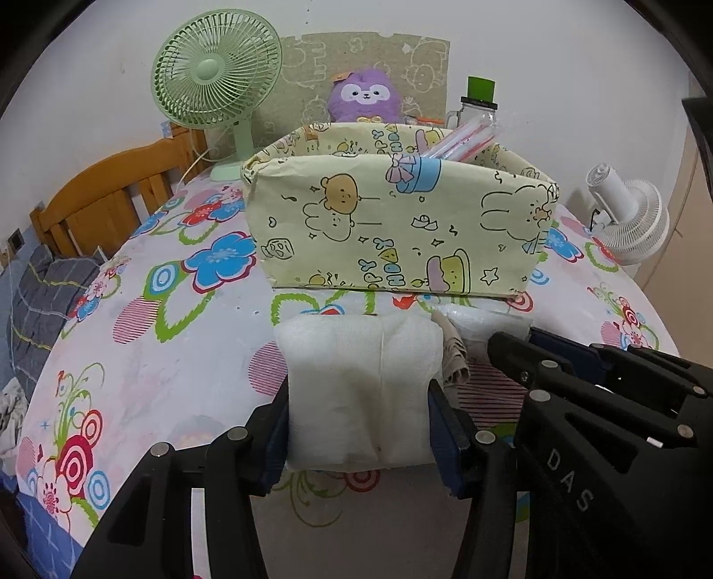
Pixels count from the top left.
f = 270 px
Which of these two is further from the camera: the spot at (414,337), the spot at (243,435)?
the spot at (414,337)
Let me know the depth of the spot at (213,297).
19.8 cm
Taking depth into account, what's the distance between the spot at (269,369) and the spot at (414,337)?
8.8 cm
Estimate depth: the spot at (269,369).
15.4 cm
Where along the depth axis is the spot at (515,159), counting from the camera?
16.5 cm
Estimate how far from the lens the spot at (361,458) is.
9.3 cm
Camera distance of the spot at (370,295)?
19.4 cm
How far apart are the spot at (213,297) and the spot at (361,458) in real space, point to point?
17.1 cm
